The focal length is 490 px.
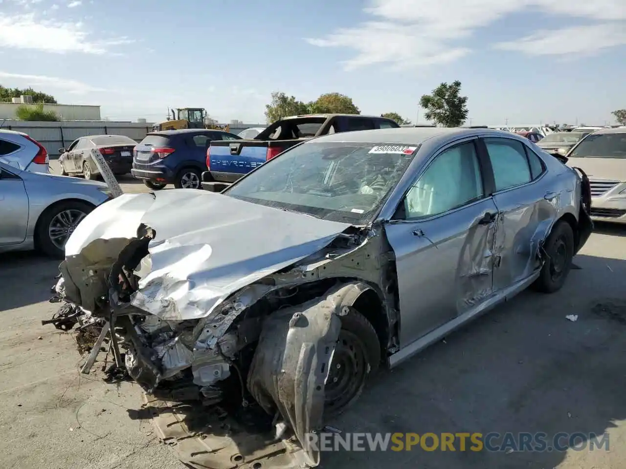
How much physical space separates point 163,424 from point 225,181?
20.2 ft

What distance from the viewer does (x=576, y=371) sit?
3652 mm

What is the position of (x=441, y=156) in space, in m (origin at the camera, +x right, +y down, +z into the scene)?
(0.98, -0.60, 3.71)

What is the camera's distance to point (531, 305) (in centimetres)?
491

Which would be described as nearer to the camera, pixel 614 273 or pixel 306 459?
pixel 306 459

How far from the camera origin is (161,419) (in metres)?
2.98

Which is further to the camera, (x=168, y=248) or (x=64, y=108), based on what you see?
(x=64, y=108)

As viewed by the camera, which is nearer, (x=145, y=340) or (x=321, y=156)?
(x=145, y=340)

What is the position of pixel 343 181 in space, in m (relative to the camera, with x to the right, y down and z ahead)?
(0.23, -0.41, 3.68)

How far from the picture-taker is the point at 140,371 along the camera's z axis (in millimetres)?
2672

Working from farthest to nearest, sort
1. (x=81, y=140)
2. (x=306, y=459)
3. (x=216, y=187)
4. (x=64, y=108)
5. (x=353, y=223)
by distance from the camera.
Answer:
1. (x=64, y=108)
2. (x=81, y=140)
3. (x=216, y=187)
4. (x=353, y=223)
5. (x=306, y=459)

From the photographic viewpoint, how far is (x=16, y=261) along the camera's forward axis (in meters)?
6.73

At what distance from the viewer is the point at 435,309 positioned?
345cm

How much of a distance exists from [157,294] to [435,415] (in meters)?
1.89

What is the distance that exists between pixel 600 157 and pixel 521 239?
6.06 metres

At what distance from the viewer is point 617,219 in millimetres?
7832

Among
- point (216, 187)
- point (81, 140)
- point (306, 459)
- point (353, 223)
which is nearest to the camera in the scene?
point (306, 459)

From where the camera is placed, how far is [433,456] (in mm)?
2756

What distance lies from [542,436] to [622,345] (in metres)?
1.67

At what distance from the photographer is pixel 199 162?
1268 centimetres

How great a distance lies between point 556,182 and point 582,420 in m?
2.66

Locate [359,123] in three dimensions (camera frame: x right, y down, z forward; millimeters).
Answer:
(894, -2129, 9312)

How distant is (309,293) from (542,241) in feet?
9.13
